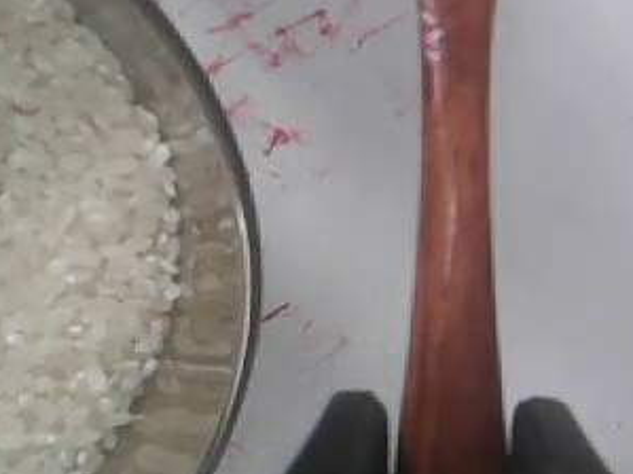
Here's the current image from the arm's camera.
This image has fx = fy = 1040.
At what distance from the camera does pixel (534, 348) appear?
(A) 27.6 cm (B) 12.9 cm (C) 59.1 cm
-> (A)
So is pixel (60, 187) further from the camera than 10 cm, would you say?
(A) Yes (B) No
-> (A)
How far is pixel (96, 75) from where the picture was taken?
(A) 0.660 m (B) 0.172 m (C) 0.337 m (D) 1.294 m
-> (B)
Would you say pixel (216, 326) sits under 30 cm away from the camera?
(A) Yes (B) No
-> (A)
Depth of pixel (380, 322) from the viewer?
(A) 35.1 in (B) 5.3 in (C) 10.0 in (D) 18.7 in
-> (C)
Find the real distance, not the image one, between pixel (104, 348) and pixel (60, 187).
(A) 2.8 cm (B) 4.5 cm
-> (A)
